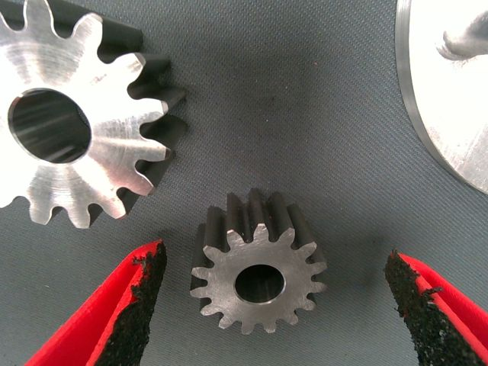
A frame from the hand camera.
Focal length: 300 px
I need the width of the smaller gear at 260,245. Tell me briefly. The width of the smaller gear at 260,245 is 40 millimeters.
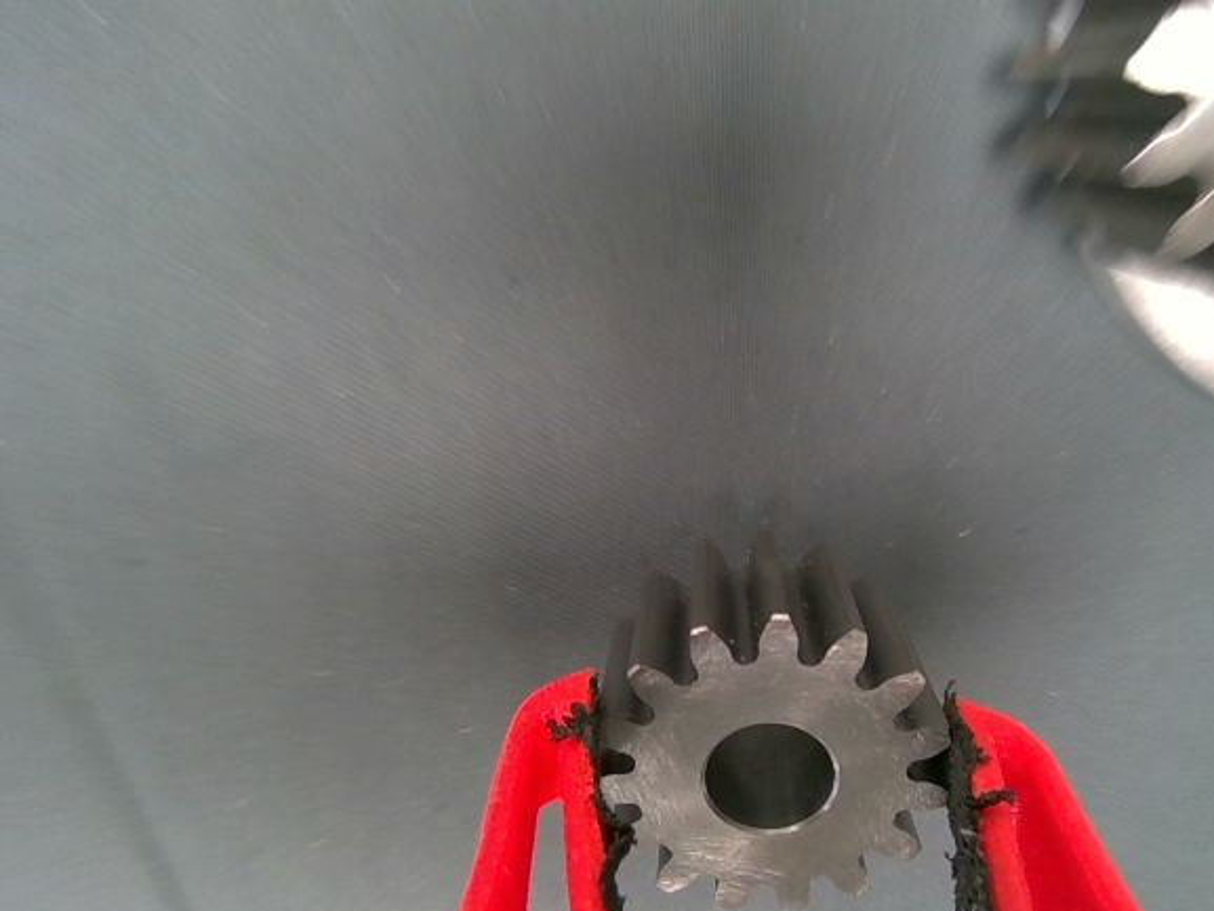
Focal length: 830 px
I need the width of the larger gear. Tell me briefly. The width of the larger gear is 36 millimeters.
